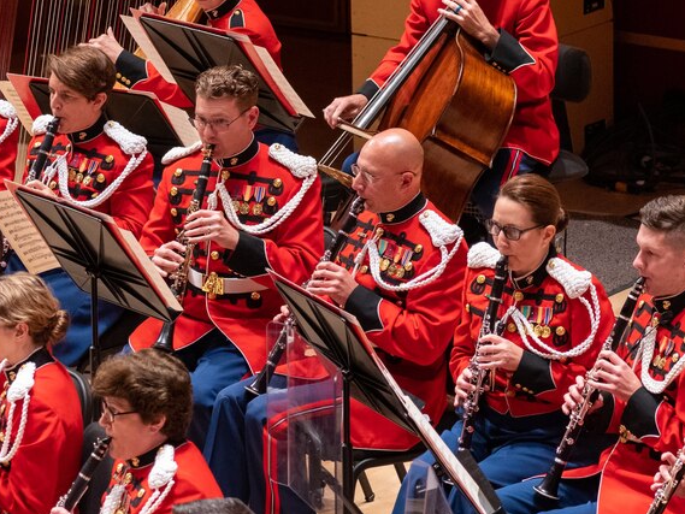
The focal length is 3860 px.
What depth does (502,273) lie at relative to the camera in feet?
36.8

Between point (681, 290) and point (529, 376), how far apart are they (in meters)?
0.65

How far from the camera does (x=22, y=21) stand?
82.9 feet

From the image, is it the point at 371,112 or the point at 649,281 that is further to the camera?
the point at 371,112

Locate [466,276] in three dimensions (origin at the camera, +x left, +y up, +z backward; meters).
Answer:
(-0.38, -0.06, -11.80)

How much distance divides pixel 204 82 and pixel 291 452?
7.43 feet

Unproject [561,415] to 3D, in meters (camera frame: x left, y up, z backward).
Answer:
(-0.65, -0.47, -11.42)

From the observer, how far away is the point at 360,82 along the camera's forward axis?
19.7 metres

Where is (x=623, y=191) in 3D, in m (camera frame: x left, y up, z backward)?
(-1.38, 0.32, -19.08)

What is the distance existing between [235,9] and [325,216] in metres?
0.91

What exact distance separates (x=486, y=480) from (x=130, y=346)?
283 centimetres

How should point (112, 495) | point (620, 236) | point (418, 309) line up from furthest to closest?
point (620, 236) > point (418, 309) > point (112, 495)

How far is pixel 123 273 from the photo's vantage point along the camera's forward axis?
11604 millimetres

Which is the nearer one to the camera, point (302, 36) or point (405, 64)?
point (405, 64)

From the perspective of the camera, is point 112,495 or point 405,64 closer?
point 112,495

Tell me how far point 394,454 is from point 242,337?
1111 mm

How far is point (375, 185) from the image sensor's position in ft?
39.1

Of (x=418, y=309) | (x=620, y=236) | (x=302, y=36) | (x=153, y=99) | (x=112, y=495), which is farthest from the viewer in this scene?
(x=302, y=36)

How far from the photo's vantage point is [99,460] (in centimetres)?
1001

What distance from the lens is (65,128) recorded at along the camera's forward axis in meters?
13.7

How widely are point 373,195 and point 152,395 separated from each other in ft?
8.07

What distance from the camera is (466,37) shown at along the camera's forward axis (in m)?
13.7

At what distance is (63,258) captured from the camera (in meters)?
12.1
